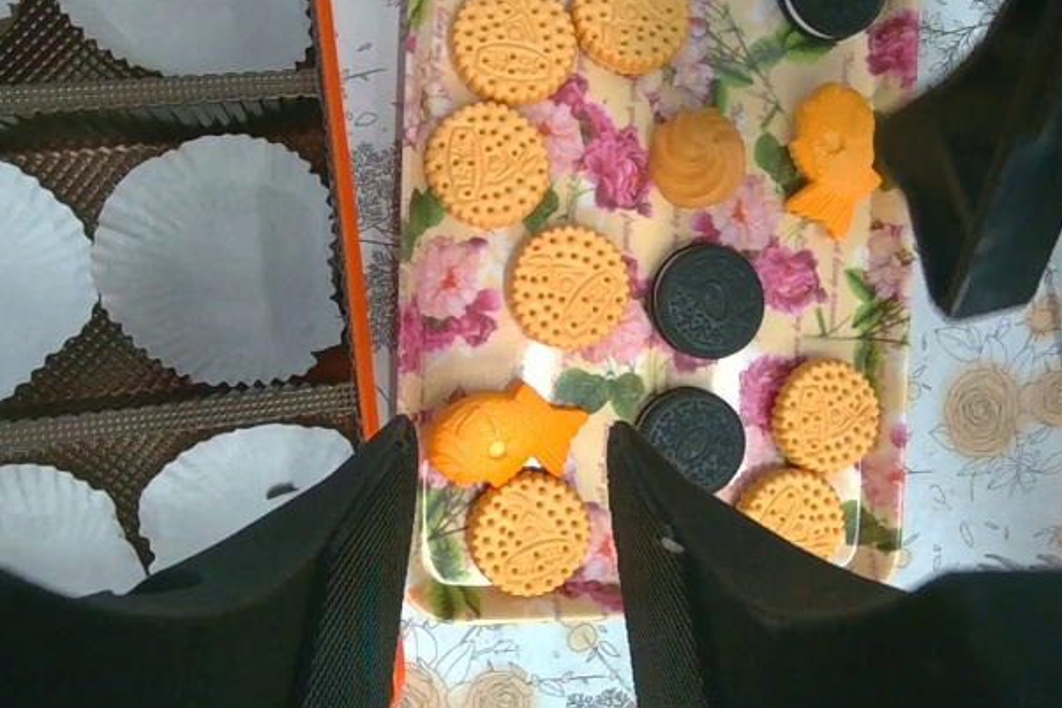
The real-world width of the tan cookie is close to 1.9 in.
